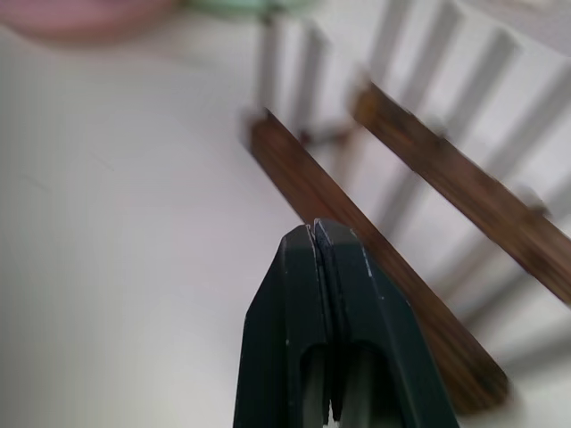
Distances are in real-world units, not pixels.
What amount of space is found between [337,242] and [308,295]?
0.016 metres

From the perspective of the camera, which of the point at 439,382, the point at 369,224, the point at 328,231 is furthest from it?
the point at 369,224

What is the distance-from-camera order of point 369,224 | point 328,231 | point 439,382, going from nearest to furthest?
point 439,382, point 328,231, point 369,224

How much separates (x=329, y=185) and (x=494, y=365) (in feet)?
0.399

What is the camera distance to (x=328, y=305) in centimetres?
6.5

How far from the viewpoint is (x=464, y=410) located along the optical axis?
0.497ft

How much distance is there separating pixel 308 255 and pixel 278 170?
0.482ft

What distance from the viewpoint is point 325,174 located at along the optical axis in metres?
0.218

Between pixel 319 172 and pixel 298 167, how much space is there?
0.014m

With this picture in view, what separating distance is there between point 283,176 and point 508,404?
159 mm

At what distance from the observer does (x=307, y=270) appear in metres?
0.069

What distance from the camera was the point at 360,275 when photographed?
0.221 feet

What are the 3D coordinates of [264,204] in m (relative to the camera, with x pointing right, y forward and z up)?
(-0.010, 0.222, 0.006)

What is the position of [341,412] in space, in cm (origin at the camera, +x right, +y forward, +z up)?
(1.2, 6.8, -3.8)

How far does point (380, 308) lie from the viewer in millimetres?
61

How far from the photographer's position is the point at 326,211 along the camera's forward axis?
0.199 meters

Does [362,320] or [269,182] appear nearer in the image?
[362,320]

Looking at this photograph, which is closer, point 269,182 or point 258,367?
point 258,367

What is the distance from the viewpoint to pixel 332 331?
61mm

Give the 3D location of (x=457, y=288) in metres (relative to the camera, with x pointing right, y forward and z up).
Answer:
(0.093, 0.185, -0.039)

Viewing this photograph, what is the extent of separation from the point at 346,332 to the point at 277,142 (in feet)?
0.596

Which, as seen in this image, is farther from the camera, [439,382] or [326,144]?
[326,144]

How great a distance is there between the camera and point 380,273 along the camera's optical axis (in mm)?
69
